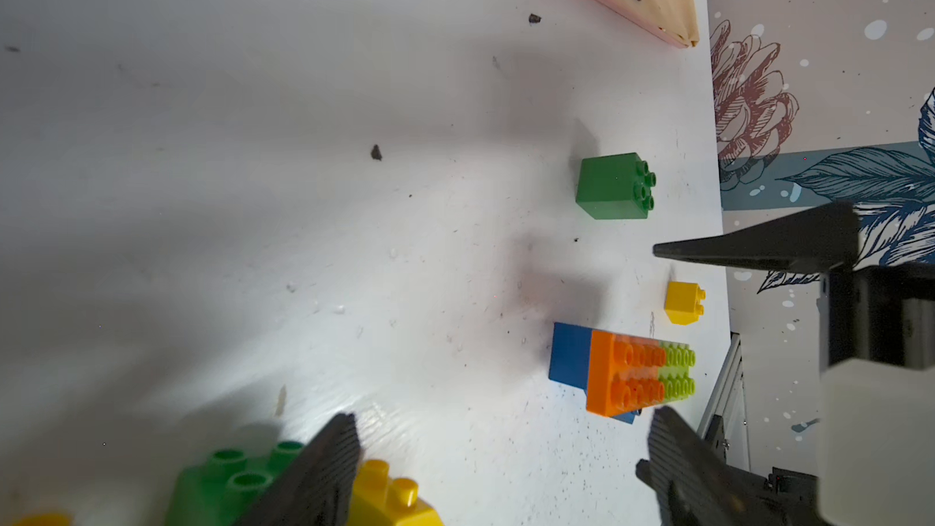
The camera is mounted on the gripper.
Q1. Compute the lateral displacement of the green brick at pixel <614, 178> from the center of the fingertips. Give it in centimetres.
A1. right: 7.5 cm

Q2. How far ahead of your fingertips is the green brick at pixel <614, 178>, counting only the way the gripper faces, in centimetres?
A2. 17.1 cm

